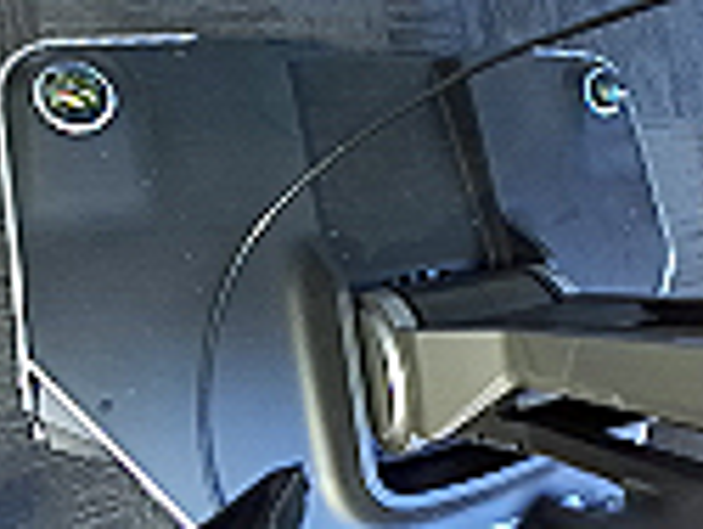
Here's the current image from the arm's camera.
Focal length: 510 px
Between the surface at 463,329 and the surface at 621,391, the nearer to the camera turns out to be the surface at 621,391.
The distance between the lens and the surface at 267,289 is sixteen inches.
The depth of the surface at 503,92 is twenty-two inches.
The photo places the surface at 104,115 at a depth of sixteen inches.
